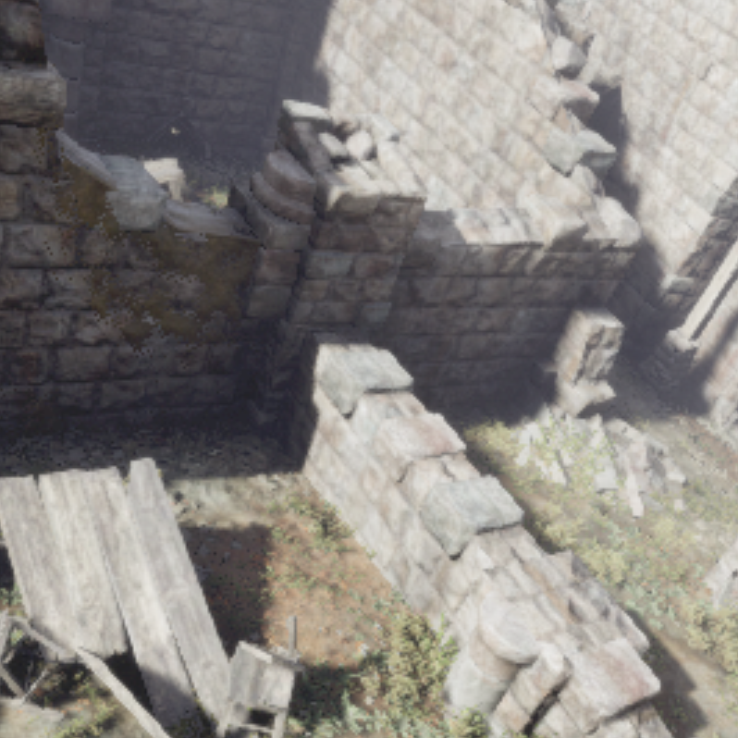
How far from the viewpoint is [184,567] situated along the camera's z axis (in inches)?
323

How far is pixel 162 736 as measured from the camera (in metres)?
6.61

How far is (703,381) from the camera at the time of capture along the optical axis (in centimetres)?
1816

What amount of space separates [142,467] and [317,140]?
4209 millimetres

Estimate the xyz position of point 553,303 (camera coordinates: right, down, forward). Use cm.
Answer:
(281, -89, 1371)

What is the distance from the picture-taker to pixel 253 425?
1162cm

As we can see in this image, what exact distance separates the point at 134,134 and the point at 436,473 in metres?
12.7

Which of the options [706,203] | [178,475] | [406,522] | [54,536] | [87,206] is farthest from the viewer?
[706,203]

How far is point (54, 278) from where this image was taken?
9.32 m

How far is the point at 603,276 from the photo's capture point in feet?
45.6

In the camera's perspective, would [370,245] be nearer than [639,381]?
Yes

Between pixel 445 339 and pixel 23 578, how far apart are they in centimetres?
702

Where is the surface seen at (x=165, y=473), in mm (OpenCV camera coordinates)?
(-2367, 1280, 10444)

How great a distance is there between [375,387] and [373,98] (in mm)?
9126

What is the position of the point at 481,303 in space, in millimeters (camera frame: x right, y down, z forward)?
(1613, -823, 12872)

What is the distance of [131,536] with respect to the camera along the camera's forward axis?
8241mm

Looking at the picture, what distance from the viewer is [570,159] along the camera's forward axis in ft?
45.6

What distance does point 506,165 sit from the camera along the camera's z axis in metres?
15.1

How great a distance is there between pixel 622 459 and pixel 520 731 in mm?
6561

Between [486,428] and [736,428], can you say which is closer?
[486,428]

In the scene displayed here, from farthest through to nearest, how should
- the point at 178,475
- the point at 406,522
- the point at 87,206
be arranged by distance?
the point at 178,475
the point at 406,522
the point at 87,206

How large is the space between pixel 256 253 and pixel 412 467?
117 inches

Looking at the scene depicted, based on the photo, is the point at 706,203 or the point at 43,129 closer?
the point at 43,129
